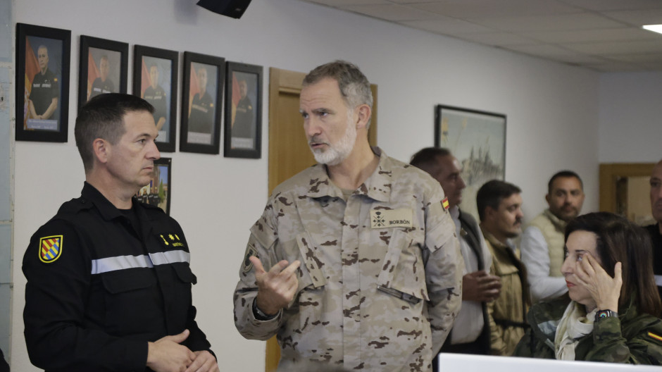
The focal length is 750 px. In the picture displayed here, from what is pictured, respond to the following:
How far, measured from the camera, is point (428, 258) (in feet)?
8.18

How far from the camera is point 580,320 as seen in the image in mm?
2256

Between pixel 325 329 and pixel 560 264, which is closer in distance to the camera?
pixel 325 329

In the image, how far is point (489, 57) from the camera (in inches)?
272

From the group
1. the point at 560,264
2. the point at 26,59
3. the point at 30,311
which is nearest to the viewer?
the point at 30,311

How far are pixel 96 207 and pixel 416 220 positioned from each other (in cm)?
101

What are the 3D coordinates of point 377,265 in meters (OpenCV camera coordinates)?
(0.15, 0.25, 2.38)

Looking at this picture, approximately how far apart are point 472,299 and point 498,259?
1.82 feet

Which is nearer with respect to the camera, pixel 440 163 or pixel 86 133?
pixel 86 133

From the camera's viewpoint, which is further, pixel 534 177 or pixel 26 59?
pixel 534 177

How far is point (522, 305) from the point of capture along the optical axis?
162 inches

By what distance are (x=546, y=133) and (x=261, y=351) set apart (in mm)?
4311

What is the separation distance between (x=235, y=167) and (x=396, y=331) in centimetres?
246

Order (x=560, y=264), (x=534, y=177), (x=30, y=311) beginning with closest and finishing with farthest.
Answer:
1. (x=30, y=311)
2. (x=560, y=264)
3. (x=534, y=177)

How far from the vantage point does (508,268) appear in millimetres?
4047

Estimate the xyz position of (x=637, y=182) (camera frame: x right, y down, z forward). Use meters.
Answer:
(3.52, -0.04, 8.57)

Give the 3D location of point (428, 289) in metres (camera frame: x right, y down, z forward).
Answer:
(0.33, 0.36, 2.55)

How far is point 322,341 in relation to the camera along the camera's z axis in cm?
236

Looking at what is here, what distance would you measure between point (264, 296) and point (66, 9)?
218 centimetres

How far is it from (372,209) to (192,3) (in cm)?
239

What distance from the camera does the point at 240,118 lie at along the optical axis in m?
4.64

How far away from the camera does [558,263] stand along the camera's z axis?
15.0 ft

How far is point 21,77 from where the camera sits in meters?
3.46
